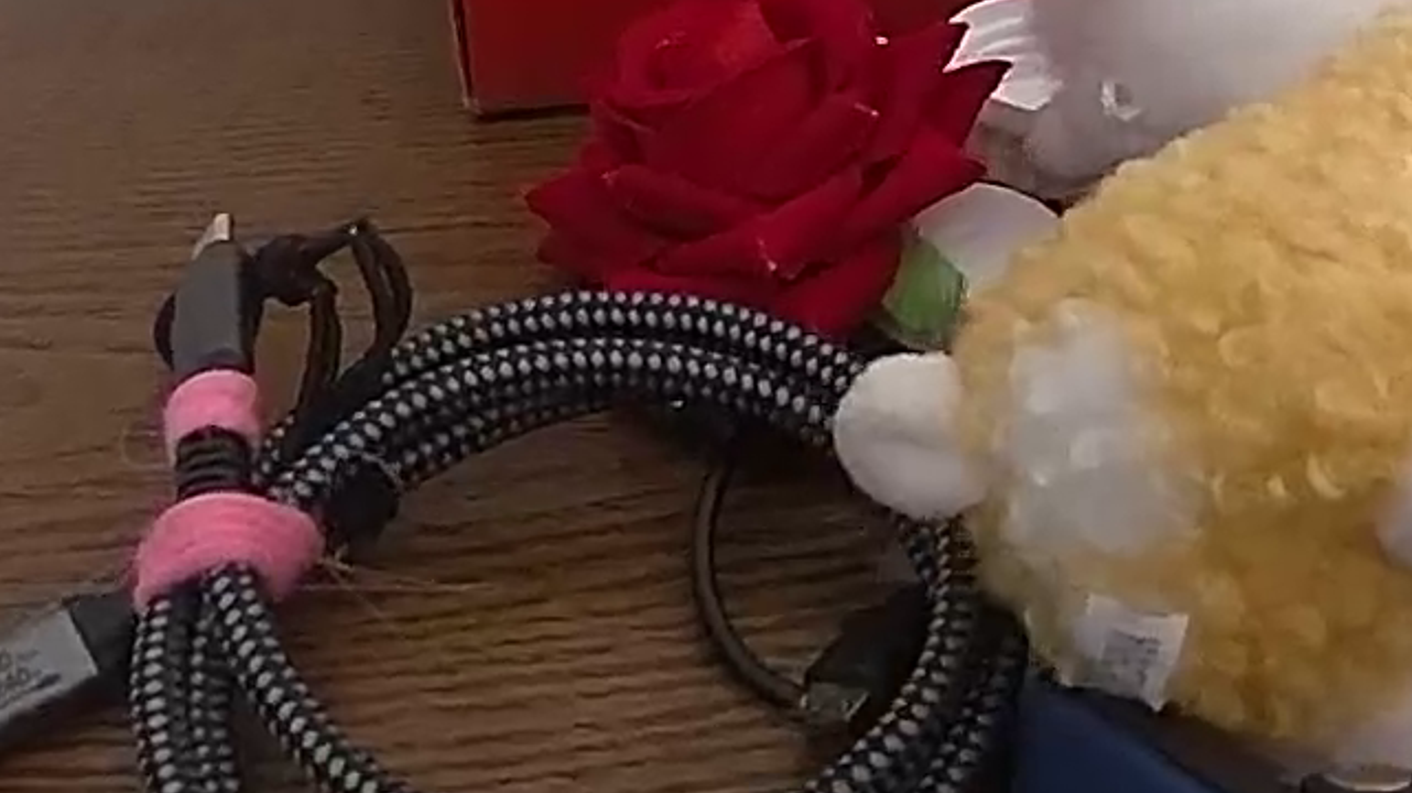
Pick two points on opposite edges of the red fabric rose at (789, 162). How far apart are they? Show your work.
Real span ≈ 4.2 cm
Edge pixels: (602, 82), (914, 215)
Span in the image = sqrt((914 - 602)^2 + (215 - 82)^2) = 339 px
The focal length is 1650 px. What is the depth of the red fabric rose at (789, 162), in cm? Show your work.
Depth = focal length * real span / span in the image = 1650 * 4.2 / 339 = 20.4 cm
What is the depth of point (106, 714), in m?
0.17
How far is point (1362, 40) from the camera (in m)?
0.14
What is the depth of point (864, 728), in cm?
15.7
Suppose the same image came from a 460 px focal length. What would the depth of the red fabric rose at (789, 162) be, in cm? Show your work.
Depth = focal length * real span / span in the image = 460 * 4.2 / 339 = 5.7 cm
